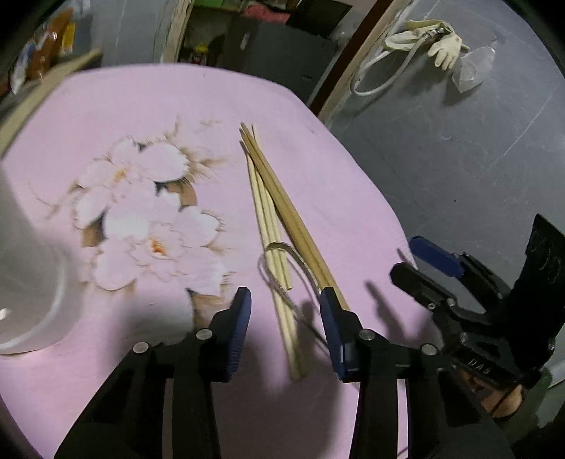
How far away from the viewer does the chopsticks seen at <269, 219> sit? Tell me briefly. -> Estimated at 16.3cm.
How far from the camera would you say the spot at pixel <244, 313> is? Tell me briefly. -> About 9.9cm.
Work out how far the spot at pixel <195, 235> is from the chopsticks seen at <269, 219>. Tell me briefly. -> They're about 5.6cm apart.
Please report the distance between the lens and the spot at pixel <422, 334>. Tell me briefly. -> It's about 16.2cm away.
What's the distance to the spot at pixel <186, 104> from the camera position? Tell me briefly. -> Around 20.0cm.
